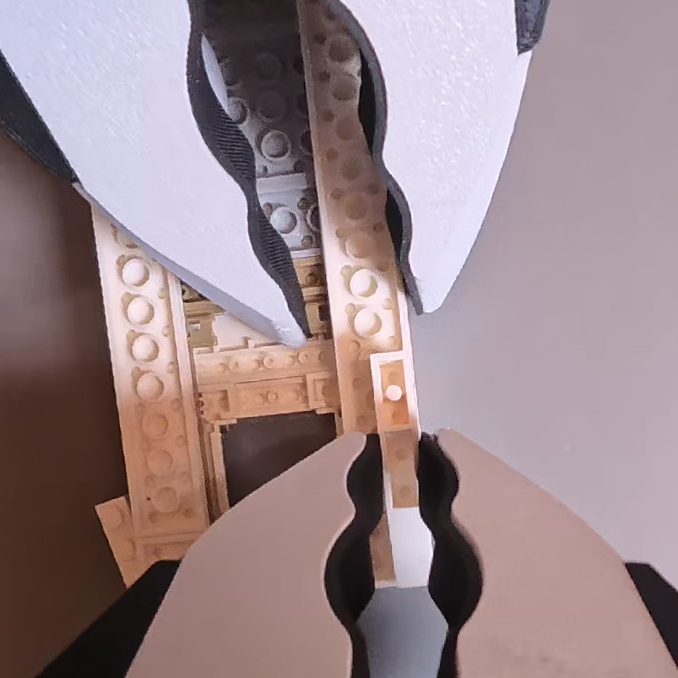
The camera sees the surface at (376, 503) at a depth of 0.12 metres.
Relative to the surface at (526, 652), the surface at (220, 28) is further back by 0.10 metres.
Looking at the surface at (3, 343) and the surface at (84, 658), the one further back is the surface at (3, 343).
